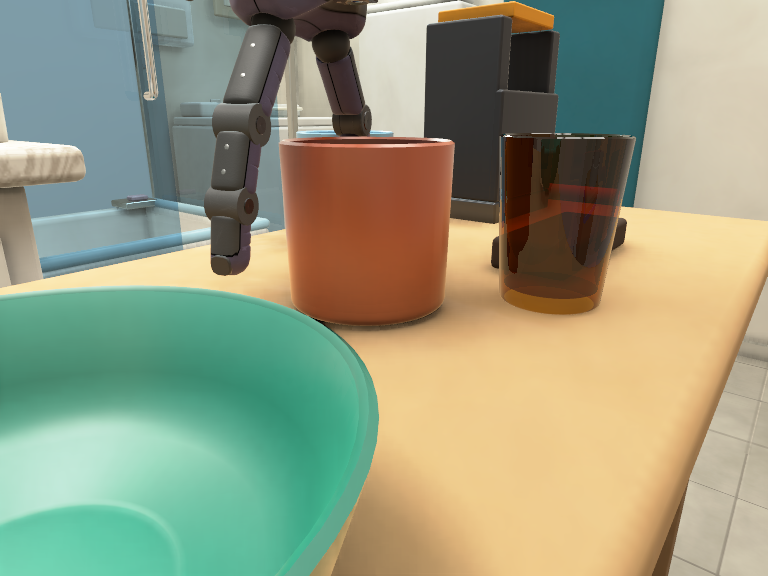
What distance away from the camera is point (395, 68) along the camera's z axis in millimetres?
2568

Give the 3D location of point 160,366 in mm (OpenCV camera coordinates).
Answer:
(-64, 22, 151)

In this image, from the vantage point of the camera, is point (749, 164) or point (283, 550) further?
point (749, 164)

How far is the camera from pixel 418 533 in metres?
0.130

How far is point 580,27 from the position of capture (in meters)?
2.034

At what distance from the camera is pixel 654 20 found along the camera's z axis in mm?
1890

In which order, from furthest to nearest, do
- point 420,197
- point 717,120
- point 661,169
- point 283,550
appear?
point 661,169, point 717,120, point 420,197, point 283,550

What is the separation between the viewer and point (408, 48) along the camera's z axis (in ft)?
8.188

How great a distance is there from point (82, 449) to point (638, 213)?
0.557m

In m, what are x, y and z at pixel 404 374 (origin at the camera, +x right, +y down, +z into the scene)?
(0.008, 0.034, 0.210)

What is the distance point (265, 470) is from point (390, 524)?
35 millimetres

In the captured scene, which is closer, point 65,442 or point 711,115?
point 65,442

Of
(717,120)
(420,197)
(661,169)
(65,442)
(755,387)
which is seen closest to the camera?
(65,442)

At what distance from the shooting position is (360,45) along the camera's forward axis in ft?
8.743

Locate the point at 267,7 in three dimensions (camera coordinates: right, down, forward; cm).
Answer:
(-4.9, -11.7, 22.0)

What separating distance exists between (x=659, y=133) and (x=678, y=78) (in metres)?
0.206

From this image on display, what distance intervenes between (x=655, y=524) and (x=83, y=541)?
0.463 ft

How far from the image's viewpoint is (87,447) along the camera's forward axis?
0.141m

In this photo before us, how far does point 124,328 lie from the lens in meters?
0.151

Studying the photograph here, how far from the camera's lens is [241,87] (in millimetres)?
216

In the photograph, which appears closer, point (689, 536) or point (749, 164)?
point (689, 536)

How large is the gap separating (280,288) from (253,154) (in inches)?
4.37
